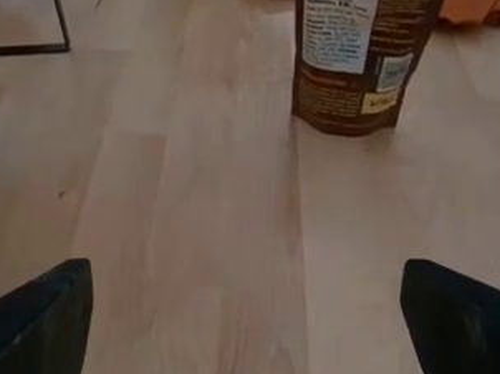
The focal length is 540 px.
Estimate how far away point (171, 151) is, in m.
0.35
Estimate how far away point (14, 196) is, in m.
0.33
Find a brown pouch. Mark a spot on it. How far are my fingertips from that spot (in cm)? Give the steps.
Where the fingertips would meet: at (250, 285), depth ≈ 11.0 cm
Brown pouch: at (371, 30), depth ≈ 30.2 cm
Ahead = object depth - fingertip depth = 30.2 - 11.0 = 19.2 cm
Right of the fingertips ≈ 8.7 cm
Down from the fingertips ≈ -11.0 cm
Total distance = √(ahead² + right² + down²) = √(19.2² + 8.7² + (-11.0)²) = 23.8 cm
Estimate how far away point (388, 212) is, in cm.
31.1
